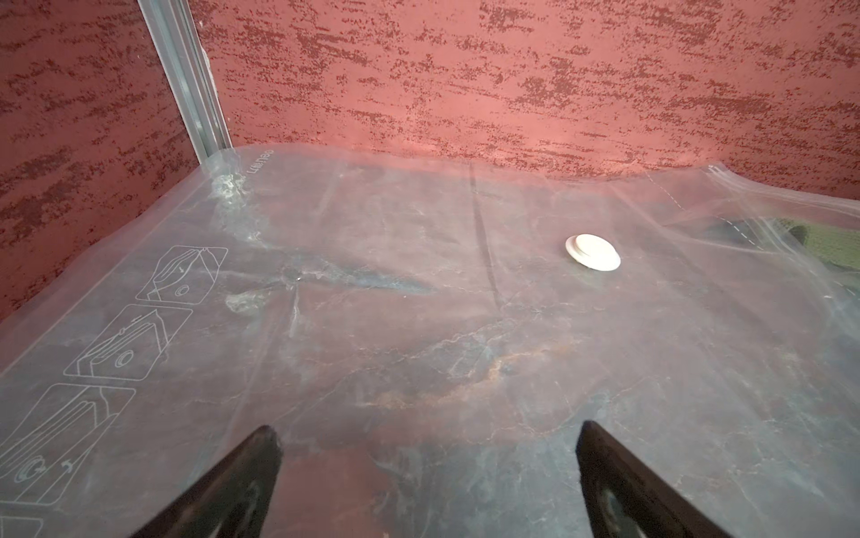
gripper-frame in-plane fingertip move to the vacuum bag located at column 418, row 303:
Left by 8mm, down by 55mm.
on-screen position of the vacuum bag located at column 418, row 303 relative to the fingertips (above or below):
Above.
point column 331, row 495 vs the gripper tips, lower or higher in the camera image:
Lower.
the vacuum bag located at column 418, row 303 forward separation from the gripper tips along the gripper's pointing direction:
153mm.
